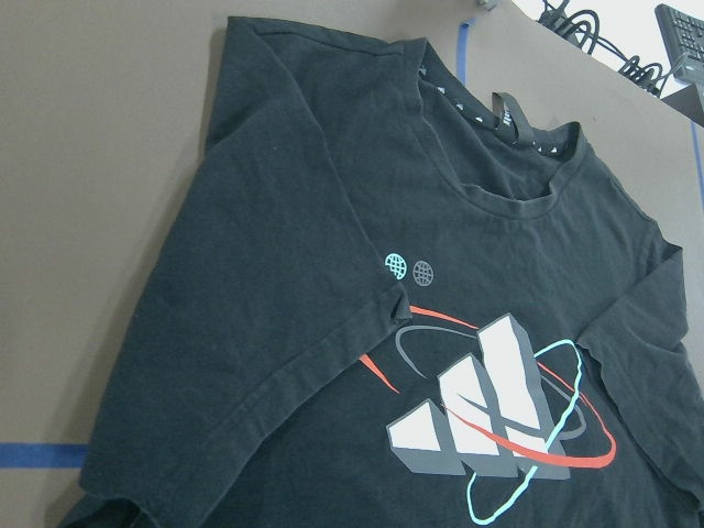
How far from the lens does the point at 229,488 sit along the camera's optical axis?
0.834 feet

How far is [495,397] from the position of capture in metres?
0.36

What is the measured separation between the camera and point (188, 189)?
270mm

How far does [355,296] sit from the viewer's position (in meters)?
0.31

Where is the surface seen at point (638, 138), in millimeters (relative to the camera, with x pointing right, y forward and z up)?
(318, 567, 143)

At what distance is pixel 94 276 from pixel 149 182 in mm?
58

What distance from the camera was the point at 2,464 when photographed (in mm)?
209

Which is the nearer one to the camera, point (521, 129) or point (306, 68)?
point (306, 68)

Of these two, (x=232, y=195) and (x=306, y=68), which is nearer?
(x=232, y=195)

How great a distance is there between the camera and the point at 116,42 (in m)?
0.28

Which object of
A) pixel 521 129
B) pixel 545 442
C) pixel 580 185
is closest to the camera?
pixel 545 442

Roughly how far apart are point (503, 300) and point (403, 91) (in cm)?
17.2

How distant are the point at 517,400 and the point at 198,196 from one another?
0.26 metres

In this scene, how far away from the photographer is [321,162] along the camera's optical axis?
316 millimetres

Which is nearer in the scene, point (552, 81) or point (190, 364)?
point (190, 364)

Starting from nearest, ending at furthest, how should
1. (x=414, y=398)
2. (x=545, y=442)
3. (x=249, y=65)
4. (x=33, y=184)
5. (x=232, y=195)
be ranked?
1. (x=33, y=184)
2. (x=232, y=195)
3. (x=249, y=65)
4. (x=414, y=398)
5. (x=545, y=442)

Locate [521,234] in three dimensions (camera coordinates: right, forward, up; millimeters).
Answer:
(136, 412, 26)

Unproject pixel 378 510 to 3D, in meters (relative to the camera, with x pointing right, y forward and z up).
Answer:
(0.015, 0.293, -0.140)

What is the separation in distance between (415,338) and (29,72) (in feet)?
0.85

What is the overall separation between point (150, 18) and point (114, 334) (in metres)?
0.18

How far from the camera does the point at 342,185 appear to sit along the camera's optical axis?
1.096ft

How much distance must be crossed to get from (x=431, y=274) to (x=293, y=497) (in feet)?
0.56

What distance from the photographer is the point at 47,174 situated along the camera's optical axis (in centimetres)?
24.3
